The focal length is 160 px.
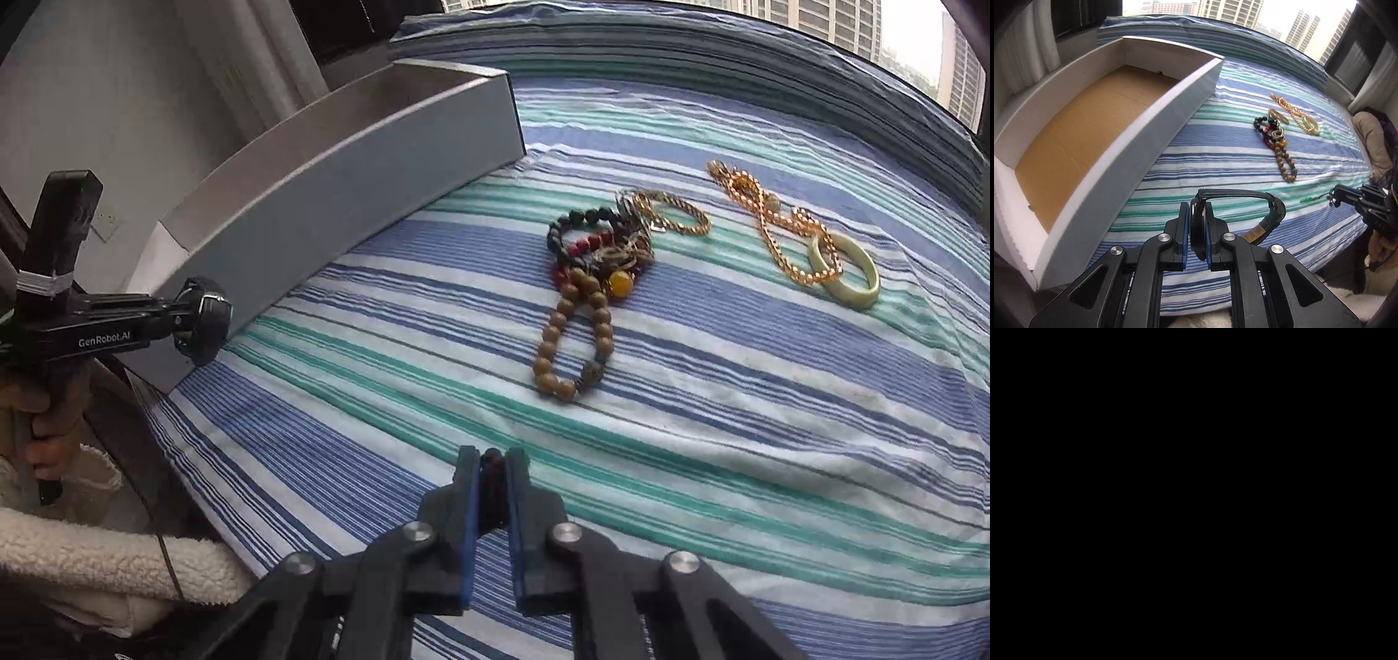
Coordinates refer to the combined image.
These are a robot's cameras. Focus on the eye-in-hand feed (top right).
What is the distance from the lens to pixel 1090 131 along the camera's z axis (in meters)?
0.25

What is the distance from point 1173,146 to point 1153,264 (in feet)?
0.75

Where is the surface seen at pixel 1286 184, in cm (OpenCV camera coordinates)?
(18.5, 3.4, 27.3)

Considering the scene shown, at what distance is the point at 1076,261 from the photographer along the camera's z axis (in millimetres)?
121

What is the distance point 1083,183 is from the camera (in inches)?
4.55

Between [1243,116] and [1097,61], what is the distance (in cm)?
41.3

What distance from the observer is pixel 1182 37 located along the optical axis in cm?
44.8

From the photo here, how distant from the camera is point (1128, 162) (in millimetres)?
162

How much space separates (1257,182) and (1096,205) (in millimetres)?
251

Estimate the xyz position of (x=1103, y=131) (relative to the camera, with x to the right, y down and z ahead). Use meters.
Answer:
(-0.175, -0.069, 0.259)

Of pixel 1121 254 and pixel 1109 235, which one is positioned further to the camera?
pixel 1109 235

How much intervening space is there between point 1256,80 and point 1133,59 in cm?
40.8

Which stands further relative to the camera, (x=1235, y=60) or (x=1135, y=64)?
(x=1235, y=60)

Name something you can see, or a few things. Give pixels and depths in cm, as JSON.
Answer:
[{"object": "black wristwatch", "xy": [1246, 193], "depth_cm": 13.1}, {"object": "open white box", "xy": [1155, 118], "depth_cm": 17.1}]

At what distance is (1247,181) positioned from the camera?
0.858ft

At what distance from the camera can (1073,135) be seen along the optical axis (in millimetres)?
243

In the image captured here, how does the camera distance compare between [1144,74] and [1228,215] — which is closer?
[1228,215]

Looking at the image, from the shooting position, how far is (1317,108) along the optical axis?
48.2 cm
